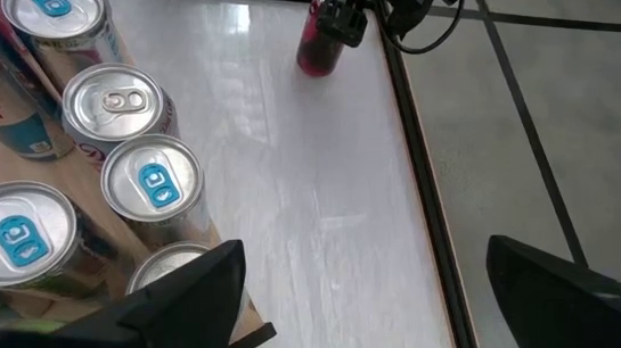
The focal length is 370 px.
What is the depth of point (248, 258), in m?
0.473
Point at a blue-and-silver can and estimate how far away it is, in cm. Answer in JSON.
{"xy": [63, 24], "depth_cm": 21.8}
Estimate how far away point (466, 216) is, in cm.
160.5
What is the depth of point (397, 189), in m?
0.565
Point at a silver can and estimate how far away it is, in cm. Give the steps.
Pixel: (119, 107)
Edges: (66, 130), (163, 90)
Apparent size = √((163 − 66)² + (130 − 90)²) = 105 px
Physical size ≈ 5.9 cm
Depth = focal length × physical size / apparent size = 370 × 5.9 / 105 = 20.8 cm
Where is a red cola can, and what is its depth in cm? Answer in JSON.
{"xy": [319, 49], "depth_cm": 54.4}
